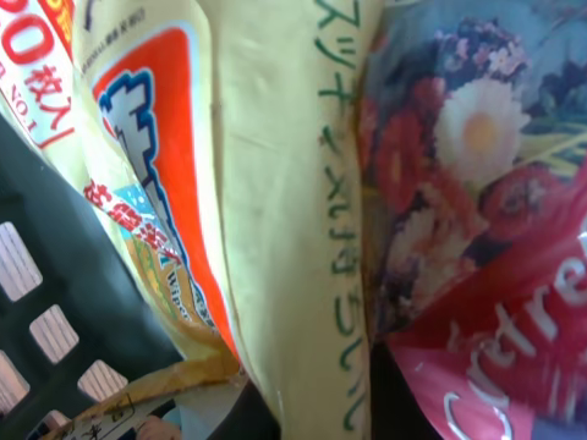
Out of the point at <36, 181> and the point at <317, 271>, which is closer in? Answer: the point at <317, 271>
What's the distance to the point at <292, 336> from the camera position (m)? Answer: approx. 0.066 metres
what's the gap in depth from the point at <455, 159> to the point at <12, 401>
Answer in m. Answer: approx. 0.057 metres
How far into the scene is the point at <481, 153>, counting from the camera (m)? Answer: approx. 0.078 metres
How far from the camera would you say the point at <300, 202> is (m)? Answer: approx. 0.067 metres
